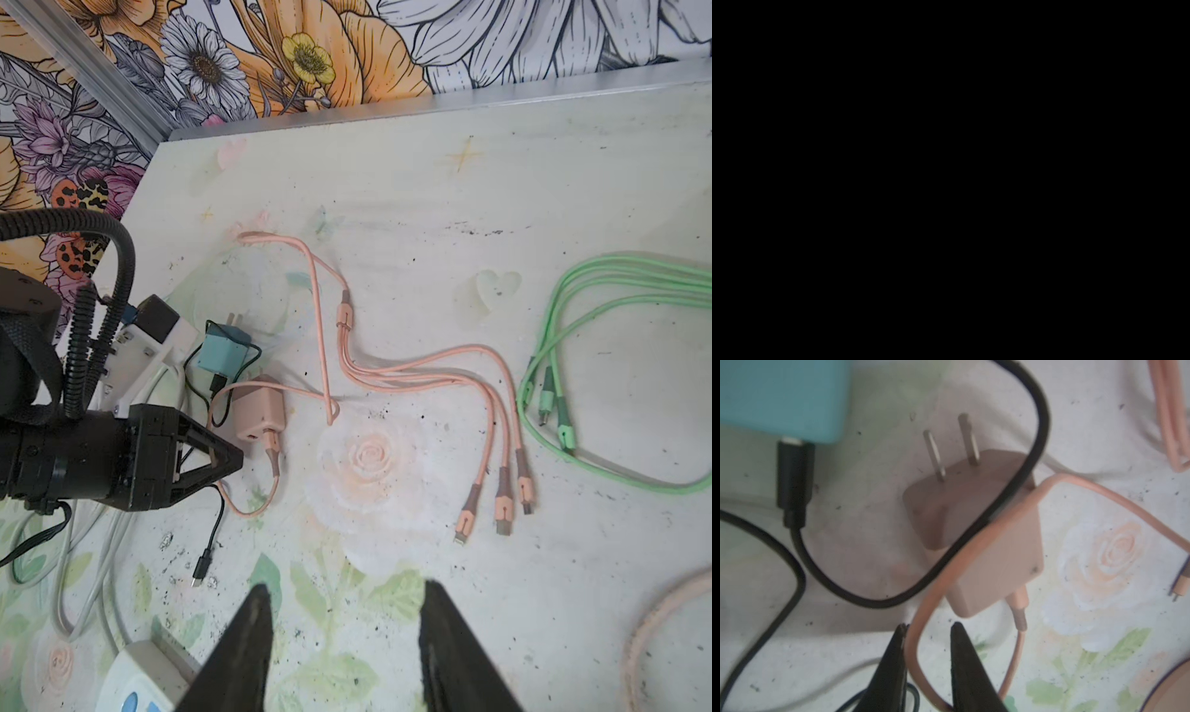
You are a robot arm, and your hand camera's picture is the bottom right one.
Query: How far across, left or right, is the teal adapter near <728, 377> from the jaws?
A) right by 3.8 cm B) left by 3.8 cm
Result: B
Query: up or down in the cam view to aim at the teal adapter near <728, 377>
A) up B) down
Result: A
